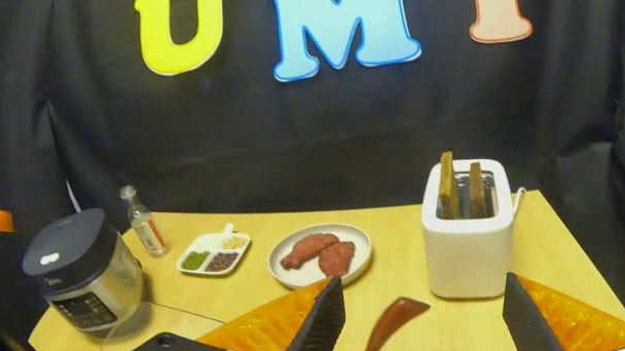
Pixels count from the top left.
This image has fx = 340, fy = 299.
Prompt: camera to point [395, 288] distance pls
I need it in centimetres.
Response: ~51.6 centimetres.

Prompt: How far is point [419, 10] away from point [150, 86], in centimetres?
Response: ~79.8 centimetres.

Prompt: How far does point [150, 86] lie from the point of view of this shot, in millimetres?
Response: ~889 millimetres.

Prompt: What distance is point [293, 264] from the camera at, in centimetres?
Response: ~63.4 centimetres.

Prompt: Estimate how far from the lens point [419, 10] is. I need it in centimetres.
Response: ~67.5 centimetres.

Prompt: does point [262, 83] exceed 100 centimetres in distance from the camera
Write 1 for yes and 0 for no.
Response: 0

